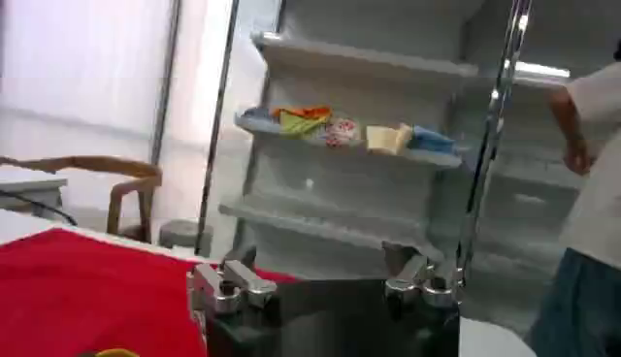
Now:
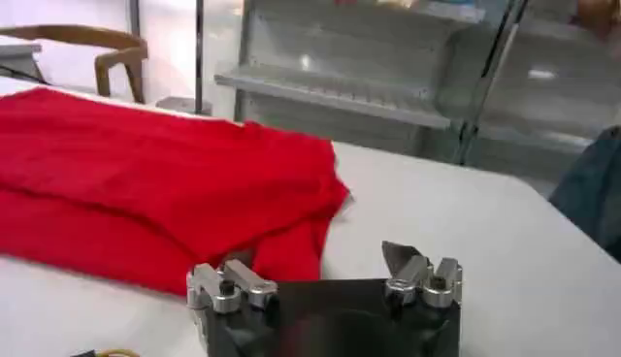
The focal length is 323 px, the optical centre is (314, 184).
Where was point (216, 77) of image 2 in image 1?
[220, 206]
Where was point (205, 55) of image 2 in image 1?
[212, 185]
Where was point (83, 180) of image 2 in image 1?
[71, 337]
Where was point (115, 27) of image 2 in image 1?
[137, 157]
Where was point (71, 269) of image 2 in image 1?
out of view
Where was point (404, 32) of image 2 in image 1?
[394, 170]
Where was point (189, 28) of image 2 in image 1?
[202, 161]
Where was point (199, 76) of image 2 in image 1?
[204, 207]
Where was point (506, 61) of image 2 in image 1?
[487, 200]
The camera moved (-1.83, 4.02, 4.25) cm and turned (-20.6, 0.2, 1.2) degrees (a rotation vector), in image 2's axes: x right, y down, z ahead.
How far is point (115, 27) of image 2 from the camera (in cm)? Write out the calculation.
Match in image 1: (137, 157)
Lens distortion: small
Without the rotation = (137, 157) rotated by (20.6, -0.2, -1.2) degrees = (116, 35)
Parallax in y = 35 - 27 = 8 px, too small to triangulate
Depth by eye ~ 178.1 cm
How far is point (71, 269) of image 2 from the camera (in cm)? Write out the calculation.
Match in image 1: out of view, so can't triangulate
Depth by eye ~ 22.2 cm
